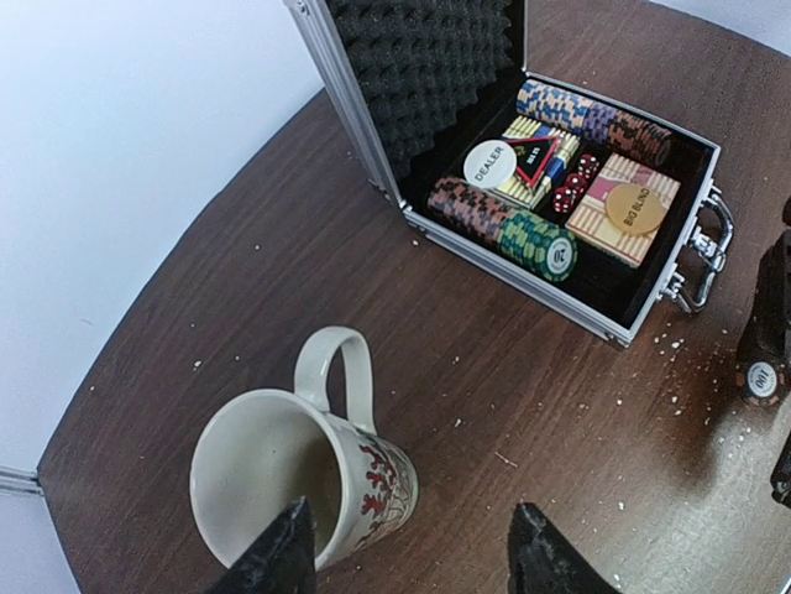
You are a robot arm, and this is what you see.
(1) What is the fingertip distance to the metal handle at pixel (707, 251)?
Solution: 29.3cm.
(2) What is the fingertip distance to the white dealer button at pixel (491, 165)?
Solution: 29.9cm.
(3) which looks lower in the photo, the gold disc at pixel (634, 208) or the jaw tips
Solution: The jaw tips.
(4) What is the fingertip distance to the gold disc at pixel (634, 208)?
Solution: 28.5cm.
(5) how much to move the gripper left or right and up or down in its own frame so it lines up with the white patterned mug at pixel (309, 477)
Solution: Left 7.0cm, down 13.3cm.
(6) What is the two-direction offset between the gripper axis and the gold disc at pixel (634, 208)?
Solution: Right 17.1cm, up 4.2cm.
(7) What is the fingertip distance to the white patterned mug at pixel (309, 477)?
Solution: 20.2cm.
